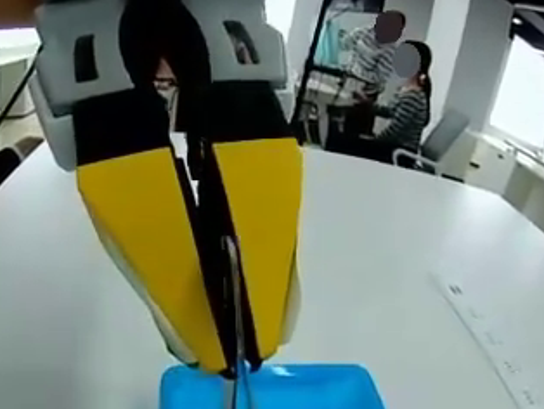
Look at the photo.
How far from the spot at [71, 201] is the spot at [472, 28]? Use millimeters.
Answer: 4395 millimeters.
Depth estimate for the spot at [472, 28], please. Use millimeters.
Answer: 3364 millimeters.
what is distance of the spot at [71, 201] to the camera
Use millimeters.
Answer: 408 millimeters.
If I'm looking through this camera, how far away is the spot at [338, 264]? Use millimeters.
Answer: 399 millimeters.
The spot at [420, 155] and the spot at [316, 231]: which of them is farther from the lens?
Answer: The spot at [420, 155].
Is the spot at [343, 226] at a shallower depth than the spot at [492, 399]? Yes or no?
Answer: No.
